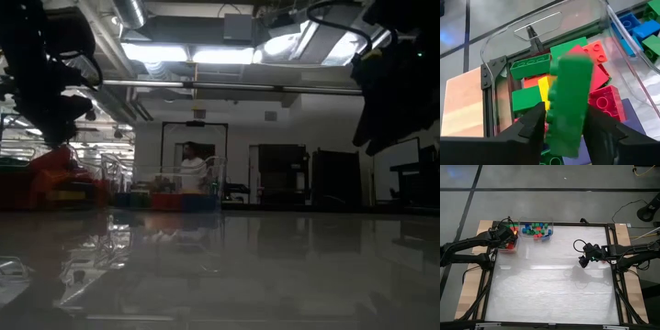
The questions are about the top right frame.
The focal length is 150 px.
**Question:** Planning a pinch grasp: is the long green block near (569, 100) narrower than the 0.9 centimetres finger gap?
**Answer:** no

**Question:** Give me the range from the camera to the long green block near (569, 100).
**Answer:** Around 8.0 centimetres.

